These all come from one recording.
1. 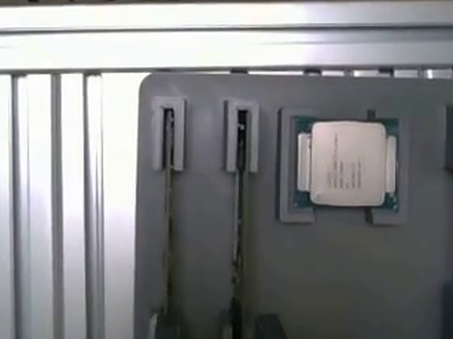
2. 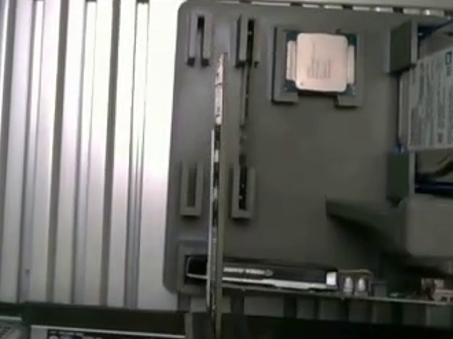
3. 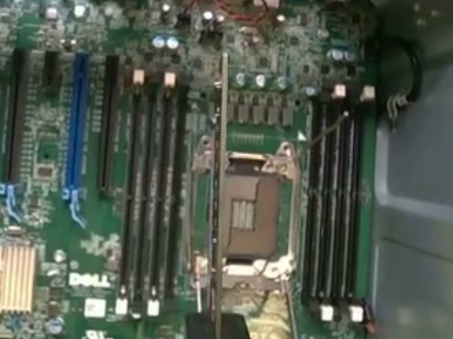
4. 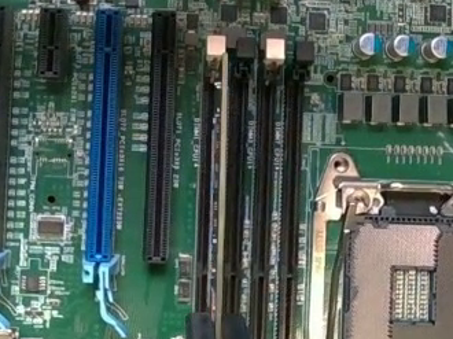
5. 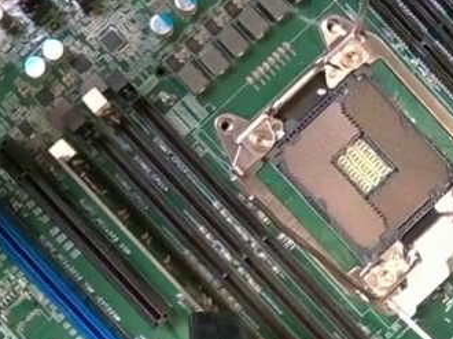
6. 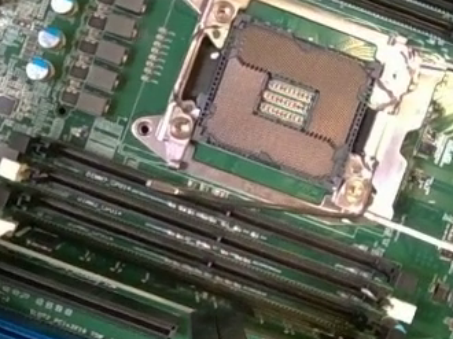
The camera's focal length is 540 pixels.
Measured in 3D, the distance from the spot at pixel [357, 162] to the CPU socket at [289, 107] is 3.4 centimetres.
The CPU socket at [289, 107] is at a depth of 21.2 centimetres.
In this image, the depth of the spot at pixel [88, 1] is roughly 20.0 centimetres.
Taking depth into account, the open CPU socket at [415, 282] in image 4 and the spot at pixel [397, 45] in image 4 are 8.8 centimetres apart.
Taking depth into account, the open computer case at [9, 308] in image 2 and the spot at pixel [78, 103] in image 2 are 15.7 centimetres apart.
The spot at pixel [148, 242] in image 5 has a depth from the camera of 20.9 centimetres.
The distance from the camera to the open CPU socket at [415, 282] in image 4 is 21.3 centimetres.
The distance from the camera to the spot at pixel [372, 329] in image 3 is 38.2 centimetres.
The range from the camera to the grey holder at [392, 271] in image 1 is 29.6 centimetres.
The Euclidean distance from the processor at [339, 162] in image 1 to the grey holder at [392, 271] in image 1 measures 6.6 centimetres.
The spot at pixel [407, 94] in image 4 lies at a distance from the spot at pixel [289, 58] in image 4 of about 4.5 centimetres.
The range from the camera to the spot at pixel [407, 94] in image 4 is 20.6 centimetres.
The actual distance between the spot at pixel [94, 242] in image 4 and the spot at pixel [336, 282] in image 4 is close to 9.1 centimetres.
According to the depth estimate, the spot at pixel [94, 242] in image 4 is 19.1 centimetres from the camera.
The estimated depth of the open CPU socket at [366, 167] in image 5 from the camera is 21.6 centimetres.
